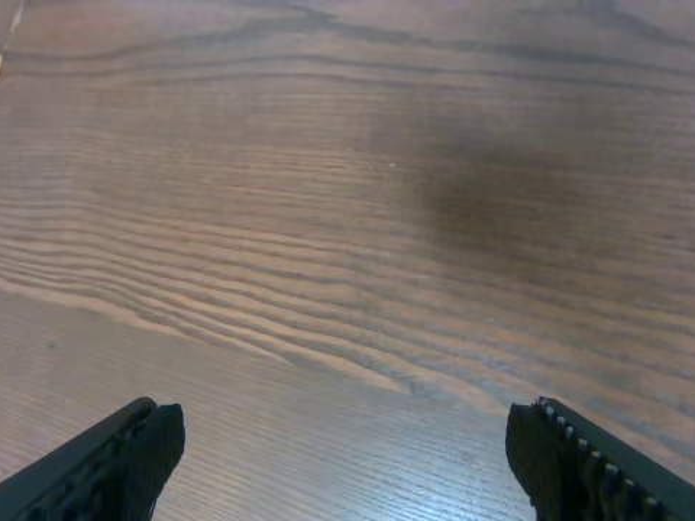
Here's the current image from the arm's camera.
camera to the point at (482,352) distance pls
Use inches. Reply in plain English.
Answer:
About 10.2 inches.
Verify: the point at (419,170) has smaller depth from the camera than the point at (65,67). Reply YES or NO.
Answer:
YES
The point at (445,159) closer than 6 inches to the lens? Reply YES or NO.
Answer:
NO
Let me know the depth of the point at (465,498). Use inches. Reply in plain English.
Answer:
Its depth is about 9.6 inches.
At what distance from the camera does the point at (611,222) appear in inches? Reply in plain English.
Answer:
It's about 10.0 inches away.
